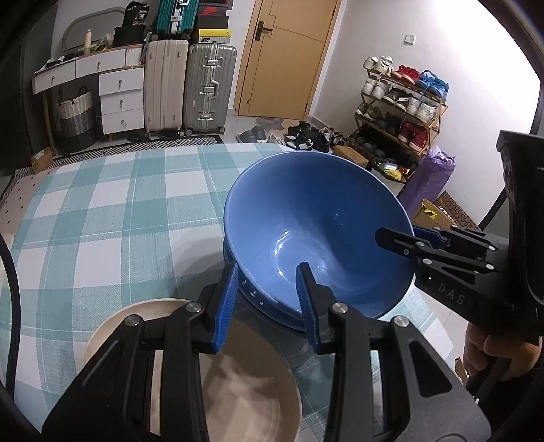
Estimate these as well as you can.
Comparing the point at (168, 102) and the point at (336, 138), the more distant object is the point at (336, 138).
The depth at the point at (283, 310) is 0.12 m.
In camera coordinates, the point at (350, 138) has a depth of 2.08 m.
